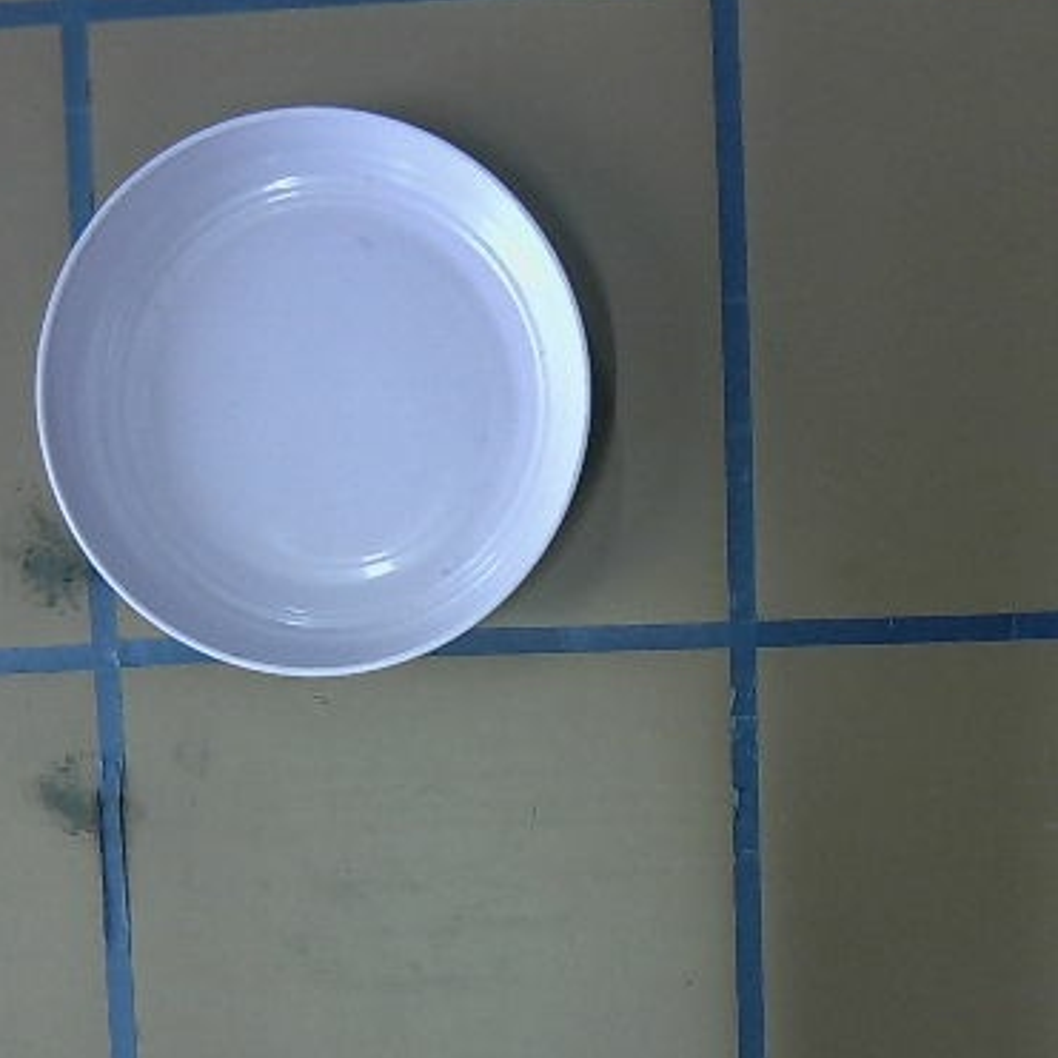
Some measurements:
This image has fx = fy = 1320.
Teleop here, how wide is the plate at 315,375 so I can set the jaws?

About 19.7 cm

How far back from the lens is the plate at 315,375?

About 48.6 cm

